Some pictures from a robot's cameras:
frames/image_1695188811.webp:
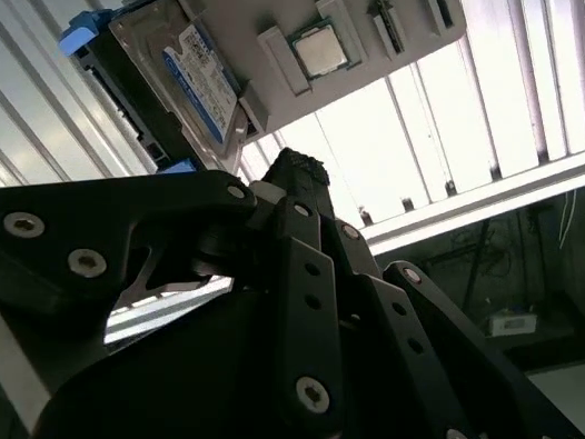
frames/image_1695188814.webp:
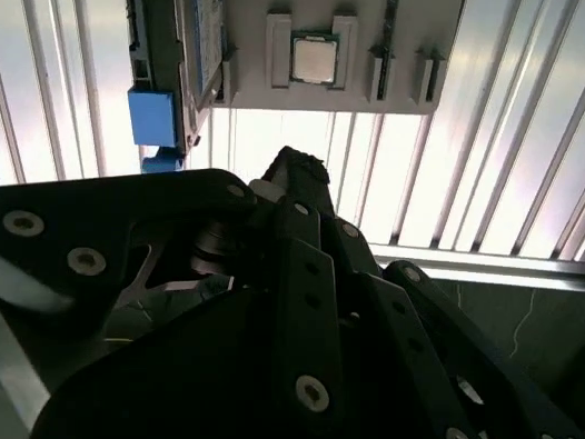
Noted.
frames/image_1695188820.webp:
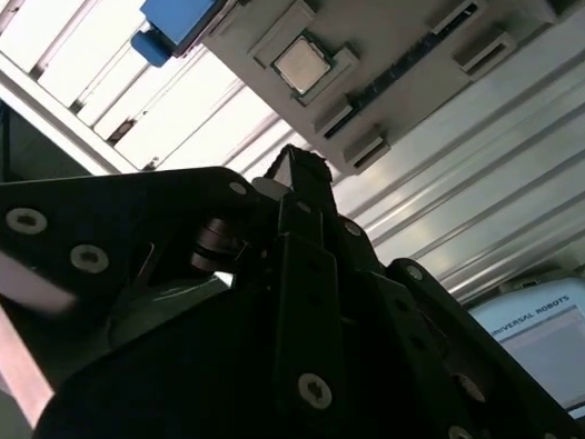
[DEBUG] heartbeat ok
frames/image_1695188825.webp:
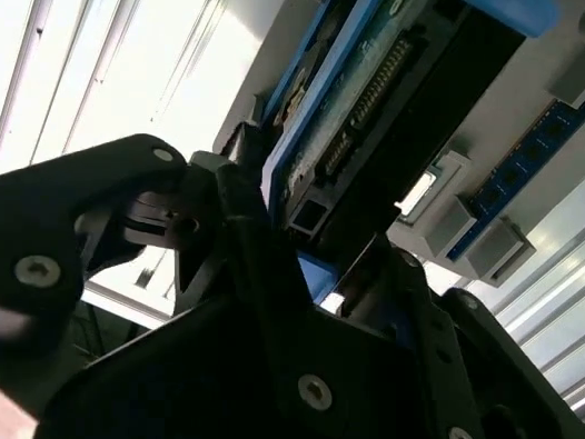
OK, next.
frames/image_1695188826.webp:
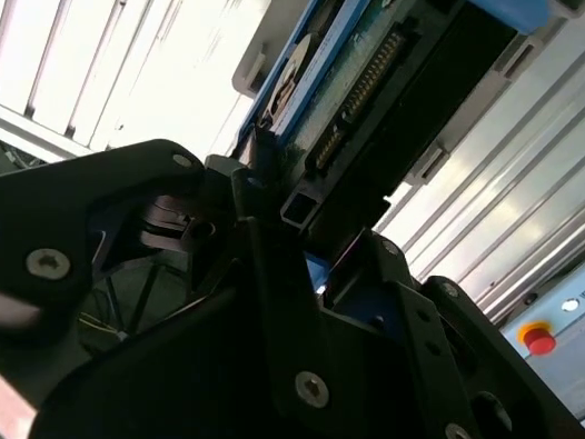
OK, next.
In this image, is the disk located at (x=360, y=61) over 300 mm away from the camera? No
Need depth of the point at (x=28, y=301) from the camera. Around 60 mm
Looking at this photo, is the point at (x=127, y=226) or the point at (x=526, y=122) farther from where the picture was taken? The point at (x=526, y=122)
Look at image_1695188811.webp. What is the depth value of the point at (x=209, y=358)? Around 71 mm
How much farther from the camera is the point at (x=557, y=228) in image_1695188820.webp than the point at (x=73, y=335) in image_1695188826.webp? 358 mm
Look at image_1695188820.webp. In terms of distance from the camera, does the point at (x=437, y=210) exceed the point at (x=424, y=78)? Yes
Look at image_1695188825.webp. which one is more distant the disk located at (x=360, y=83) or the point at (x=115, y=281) The point at (x=115, y=281)
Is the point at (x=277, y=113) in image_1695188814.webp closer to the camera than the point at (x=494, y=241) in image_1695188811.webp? Yes
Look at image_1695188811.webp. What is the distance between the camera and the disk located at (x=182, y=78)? Around 234 mm
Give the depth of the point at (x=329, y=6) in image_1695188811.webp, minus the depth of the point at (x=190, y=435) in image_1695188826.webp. 245 mm
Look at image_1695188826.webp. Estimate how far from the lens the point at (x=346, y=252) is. Around 130 mm
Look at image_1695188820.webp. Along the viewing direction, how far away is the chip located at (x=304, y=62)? Around 326 mm
